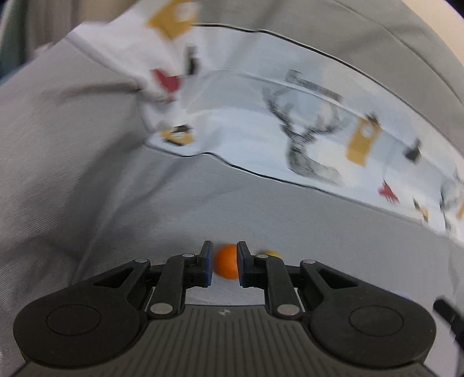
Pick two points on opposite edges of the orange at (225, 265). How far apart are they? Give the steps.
Real size ≈ 3.6 cm
Edge pixels: (224, 245), (226, 278)
Size in the image = sqrt((226 - 224)^2 + (278 - 245)^2) = 33 px
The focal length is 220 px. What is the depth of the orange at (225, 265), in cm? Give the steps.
Depth = focal length * real size / size in the image = 220 * 3.6 / 33 = 24.0 cm
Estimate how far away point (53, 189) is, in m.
0.12
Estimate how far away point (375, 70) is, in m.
0.31
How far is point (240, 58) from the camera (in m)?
0.34
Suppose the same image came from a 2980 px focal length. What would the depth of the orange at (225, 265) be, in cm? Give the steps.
Depth = focal length * real size / size in the image = 2980 * 3.6 / 33 = 325.1 cm
